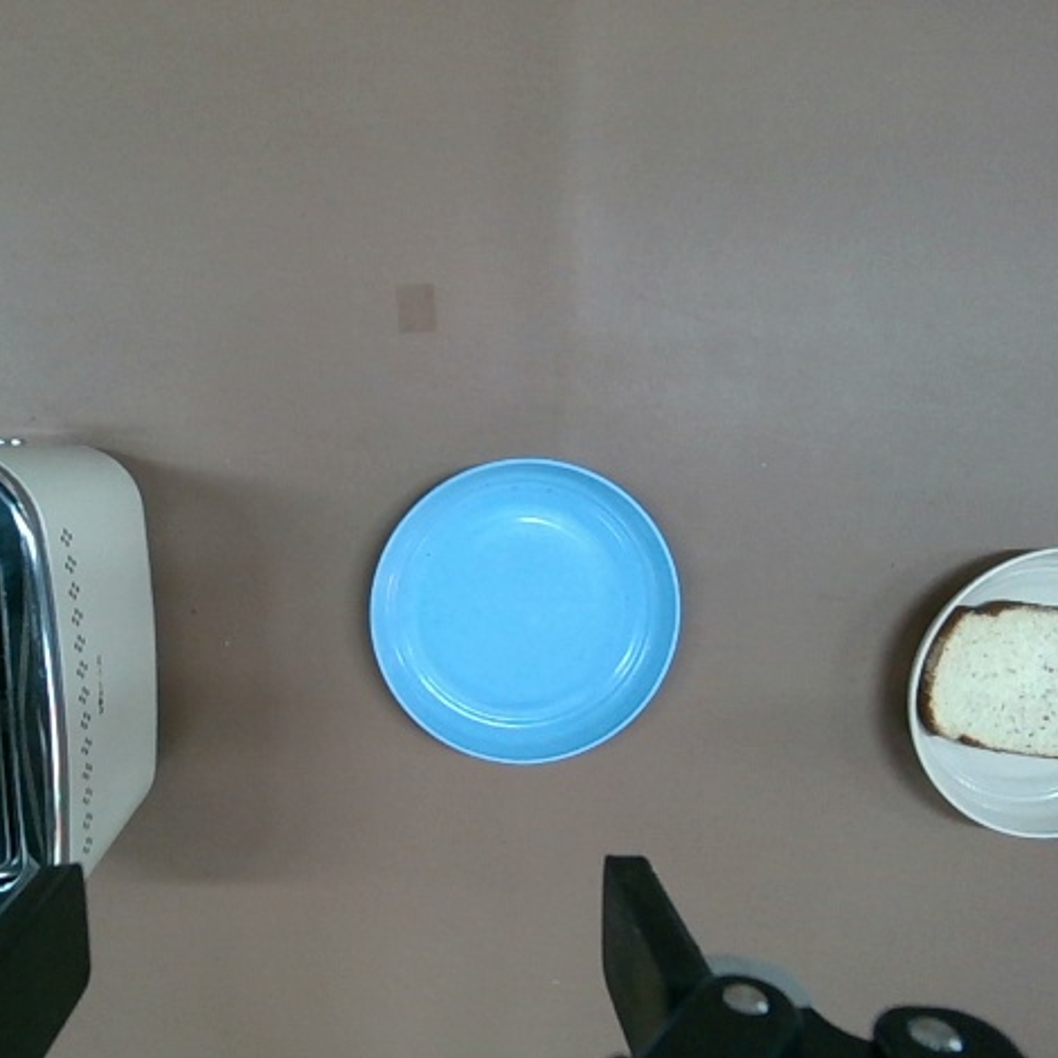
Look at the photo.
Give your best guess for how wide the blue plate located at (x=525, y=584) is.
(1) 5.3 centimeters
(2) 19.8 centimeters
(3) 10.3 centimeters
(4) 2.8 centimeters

(2)

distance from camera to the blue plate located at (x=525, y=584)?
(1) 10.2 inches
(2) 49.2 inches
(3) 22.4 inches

(3)

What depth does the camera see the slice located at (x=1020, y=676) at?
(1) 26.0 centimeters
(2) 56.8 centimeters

(2)

